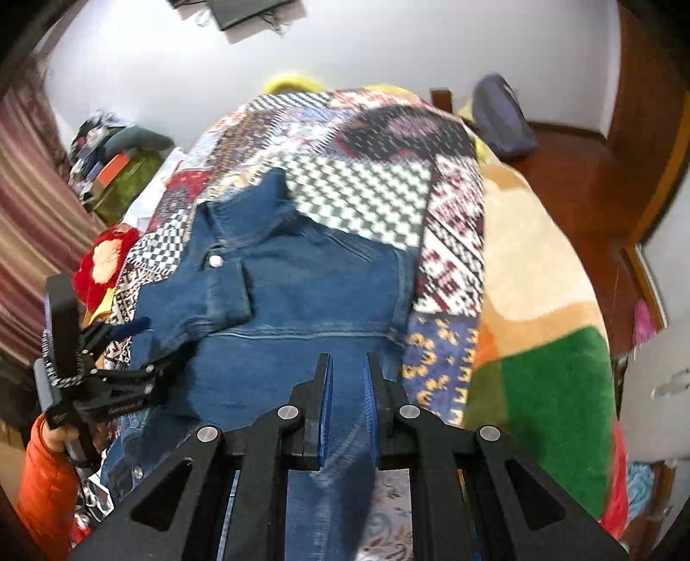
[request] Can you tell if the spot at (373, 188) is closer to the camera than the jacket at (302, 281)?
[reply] No.
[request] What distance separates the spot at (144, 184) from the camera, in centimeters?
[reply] 121.3
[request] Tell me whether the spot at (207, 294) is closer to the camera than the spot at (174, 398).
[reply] No.
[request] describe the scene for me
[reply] A blue denim garment is spread out on a bed covered with a colorful patchwork cover. Black gripper jaws reach in from the bottom, and a hand in an orange sleeve holds another black gripper at the left. Behind the bed are a pale wall, a striped curtain and a pile of assorted items.
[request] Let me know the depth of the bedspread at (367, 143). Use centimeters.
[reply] 39.8
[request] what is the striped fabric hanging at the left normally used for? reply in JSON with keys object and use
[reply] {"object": "curtain", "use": "covering a window to block light and give privacy"}
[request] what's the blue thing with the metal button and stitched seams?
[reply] a denim garment
